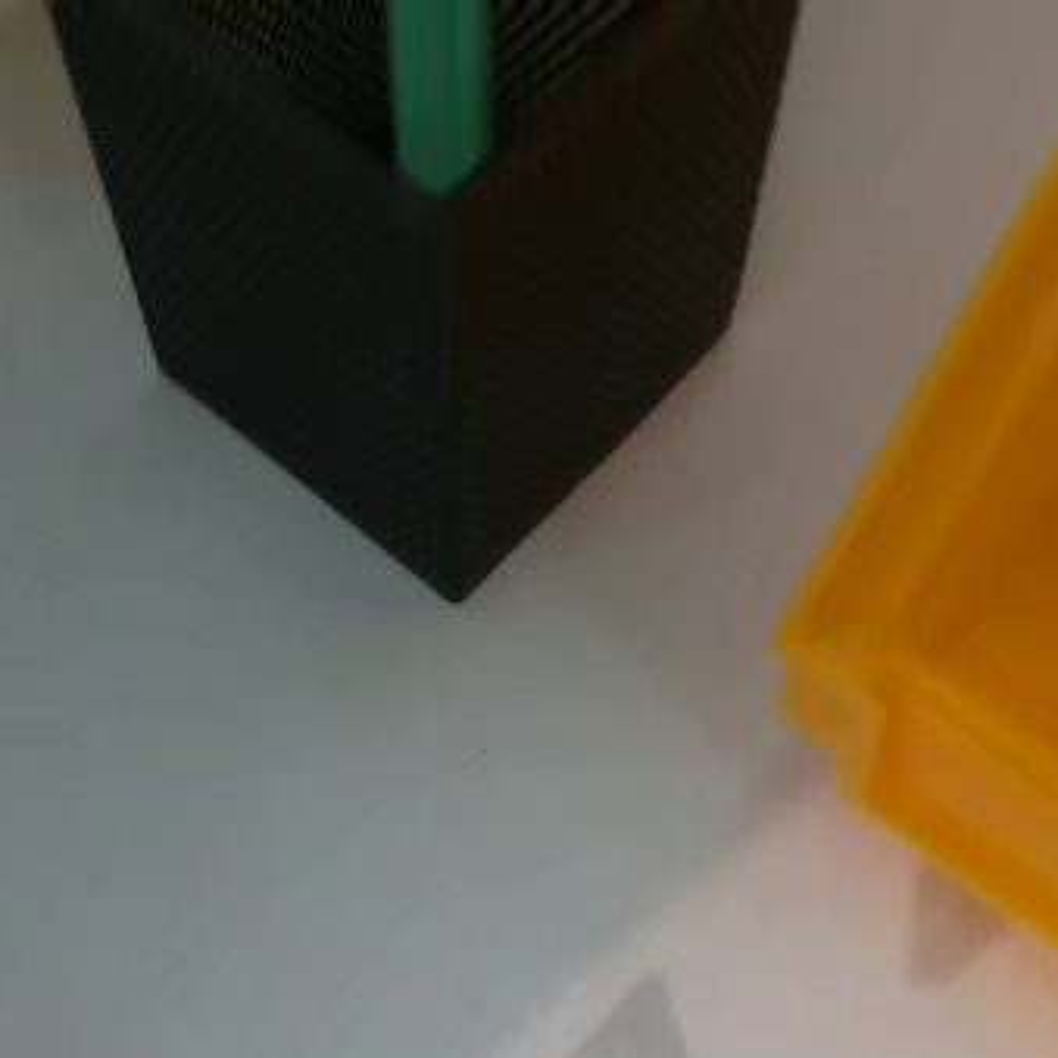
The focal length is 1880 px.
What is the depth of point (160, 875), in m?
0.298
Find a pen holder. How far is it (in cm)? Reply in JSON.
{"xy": [429, 357], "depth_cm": 24.7}
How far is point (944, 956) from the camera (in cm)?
28.3
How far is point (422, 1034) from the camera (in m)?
0.285
